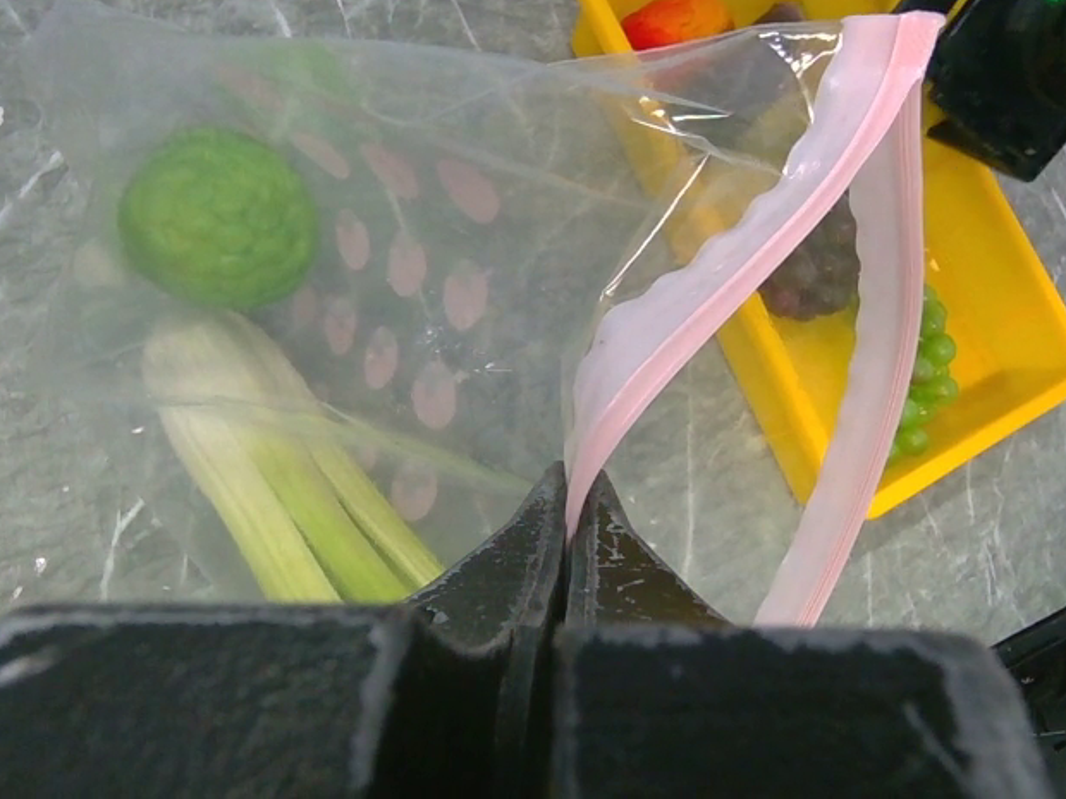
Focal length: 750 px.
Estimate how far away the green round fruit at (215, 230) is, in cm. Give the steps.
Actual span ≈ 8.2 cm
Edge pixels: (182, 298), (260, 143)
Span in pixels = √((260 − 182)² + (298 − 143)²) = 174 px
Distance from the camera = focal length × actual span ÷ span in pixels = 750 × 8.2 ÷ 174 = 35.3 cm
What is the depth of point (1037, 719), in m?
0.469
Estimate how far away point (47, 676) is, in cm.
3.2
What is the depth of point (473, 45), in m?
0.470
